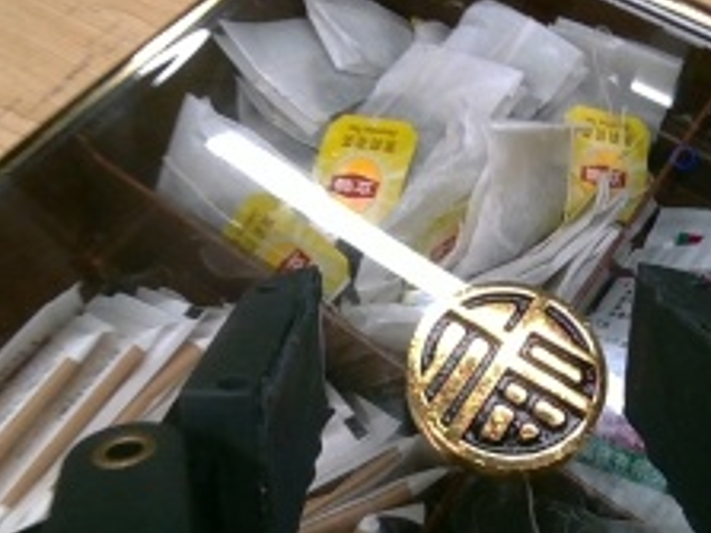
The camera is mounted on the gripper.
Operator: Is the round gold knob at <505, 381> at a shallower depth than the spot at <470, 256>?
Robot: Yes.
Operator: I want to know how far the spot at <247, 106> is from the camera. [m]
Robot: 0.194 m.
Operator: Which one is farther, camera-wise: the spot at <664, 410> or the spot at <46, 11>?
Robot: The spot at <46, 11>.
Operator: The spot at <71, 301> closer than 0.08 m to the lens?
Robot: No.
Operator: The spot at <422, 276> vs the spot at <412, 71>: is the first one nearer the camera?
Robot: Yes.
Operator: The round gold knob at <505, 381> from the spot at <412, 71>, distance? [m]
Robot: 0.111 m.
